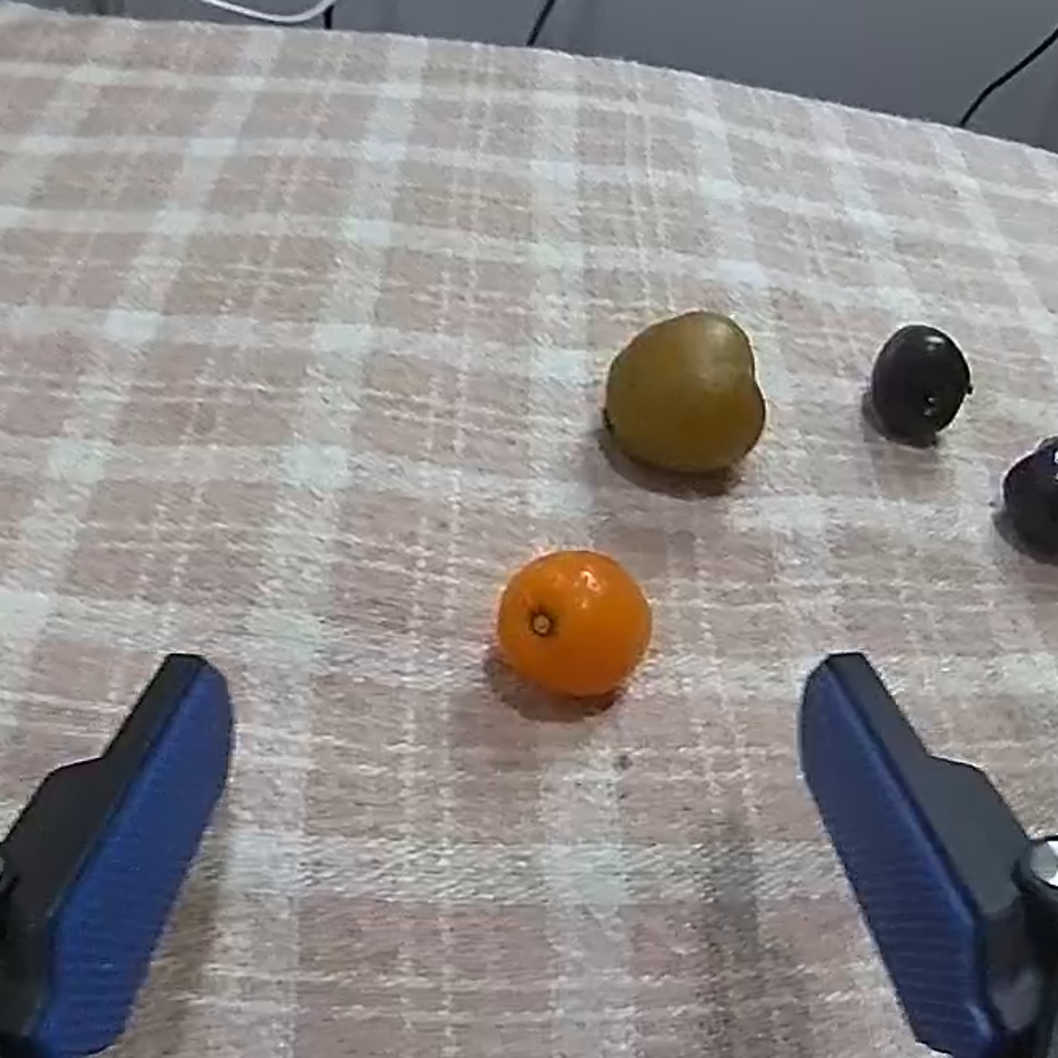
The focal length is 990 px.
Prompt: In screen terms, is the green-brown fruit at <683, 390> up or down from the small orange mandarin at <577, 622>?
(1) down (2) up
Response: 2

Prompt: if the fingers only open to 5 centimeters, is the small orange mandarin too wide for them?
(1) Yes (2) No
Response: 2

Prompt: Is the green-brown fruit at <683, 390> too broad to fit between fingers with a 7.6 centimeters opening?
(1) Yes (2) No
Response: 2

